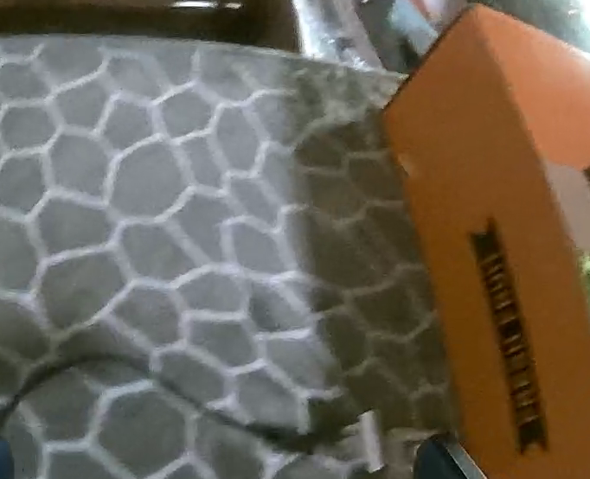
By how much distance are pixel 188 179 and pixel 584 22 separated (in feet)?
2.04

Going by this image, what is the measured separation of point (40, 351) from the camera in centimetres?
17.6

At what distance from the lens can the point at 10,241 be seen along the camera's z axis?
0.19m

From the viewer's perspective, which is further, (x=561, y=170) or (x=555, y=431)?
(x=561, y=170)

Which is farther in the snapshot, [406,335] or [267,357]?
[406,335]

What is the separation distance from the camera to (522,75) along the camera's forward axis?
11.12 inches

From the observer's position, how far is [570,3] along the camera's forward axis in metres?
0.61

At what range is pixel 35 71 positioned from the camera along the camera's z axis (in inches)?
8.89

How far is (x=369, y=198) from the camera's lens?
0.892 feet

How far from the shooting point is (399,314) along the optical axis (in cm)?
24.8

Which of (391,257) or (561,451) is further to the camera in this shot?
(391,257)

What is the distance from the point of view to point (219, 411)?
0.635ft

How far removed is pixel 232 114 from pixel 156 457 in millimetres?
164

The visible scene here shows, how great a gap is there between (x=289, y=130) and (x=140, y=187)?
0.09 meters

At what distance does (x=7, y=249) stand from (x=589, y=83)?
338 mm

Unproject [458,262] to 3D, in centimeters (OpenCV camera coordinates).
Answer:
(7.6, 0.9, 24.1)

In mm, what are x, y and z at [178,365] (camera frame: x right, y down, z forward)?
(-44, 47, 195)

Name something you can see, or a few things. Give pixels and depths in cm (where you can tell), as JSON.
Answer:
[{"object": "patterned blanket", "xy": [8, 218], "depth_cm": 19.1}, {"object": "thin dark cable", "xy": [216, 409]}]
